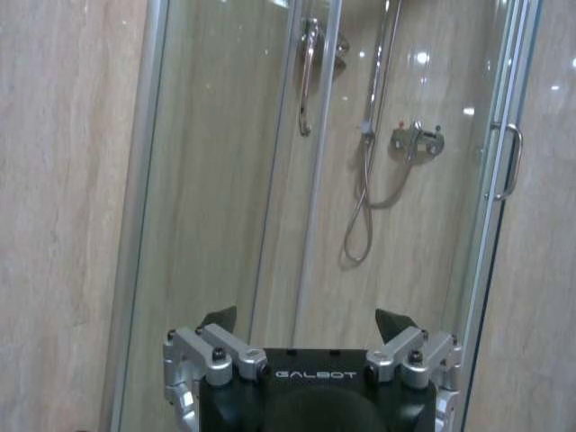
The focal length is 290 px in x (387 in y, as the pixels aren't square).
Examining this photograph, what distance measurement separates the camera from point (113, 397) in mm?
783

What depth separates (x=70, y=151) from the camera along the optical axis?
0.623 metres

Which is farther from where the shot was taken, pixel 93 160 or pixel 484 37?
pixel 484 37

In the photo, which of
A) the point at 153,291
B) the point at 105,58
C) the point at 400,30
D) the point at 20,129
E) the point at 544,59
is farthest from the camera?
the point at 400,30

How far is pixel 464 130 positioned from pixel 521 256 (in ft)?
1.384

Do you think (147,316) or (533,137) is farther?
(533,137)

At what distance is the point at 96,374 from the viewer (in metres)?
0.741

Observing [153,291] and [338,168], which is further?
[338,168]

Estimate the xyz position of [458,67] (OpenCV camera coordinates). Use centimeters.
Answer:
(69.3, -46.6, 122.6)

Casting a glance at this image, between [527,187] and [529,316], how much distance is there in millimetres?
364

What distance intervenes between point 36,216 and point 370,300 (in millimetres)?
1175

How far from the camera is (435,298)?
1.227 metres

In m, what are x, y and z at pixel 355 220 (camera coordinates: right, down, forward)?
(0.291, 0.015, 1.370)

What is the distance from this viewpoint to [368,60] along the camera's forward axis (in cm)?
137.1

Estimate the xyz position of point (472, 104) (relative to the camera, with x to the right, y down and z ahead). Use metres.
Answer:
(0.736, -0.342, 1.203)

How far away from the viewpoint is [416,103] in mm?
1285

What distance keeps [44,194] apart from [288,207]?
0.495m

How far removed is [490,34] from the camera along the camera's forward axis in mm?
1121

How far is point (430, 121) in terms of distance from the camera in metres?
1.260

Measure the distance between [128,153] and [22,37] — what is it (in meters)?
0.247

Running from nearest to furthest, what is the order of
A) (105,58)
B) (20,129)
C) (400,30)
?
1. (20,129)
2. (105,58)
3. (400,30)

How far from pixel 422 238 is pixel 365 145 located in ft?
1.300

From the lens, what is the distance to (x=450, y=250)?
3.983 ft
